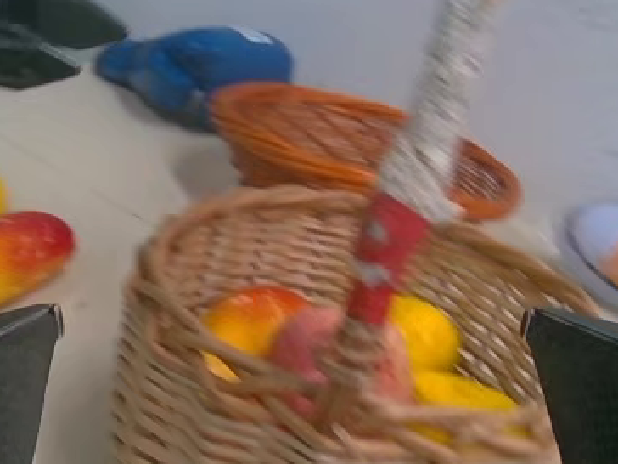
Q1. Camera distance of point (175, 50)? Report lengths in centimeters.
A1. 73.5

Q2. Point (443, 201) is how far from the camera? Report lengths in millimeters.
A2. 179

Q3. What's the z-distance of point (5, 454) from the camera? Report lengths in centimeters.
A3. 7.5

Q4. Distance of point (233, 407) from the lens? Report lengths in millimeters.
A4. 190

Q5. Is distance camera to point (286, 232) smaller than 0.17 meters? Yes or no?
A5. no

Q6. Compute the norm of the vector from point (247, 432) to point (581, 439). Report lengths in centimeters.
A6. 12.3

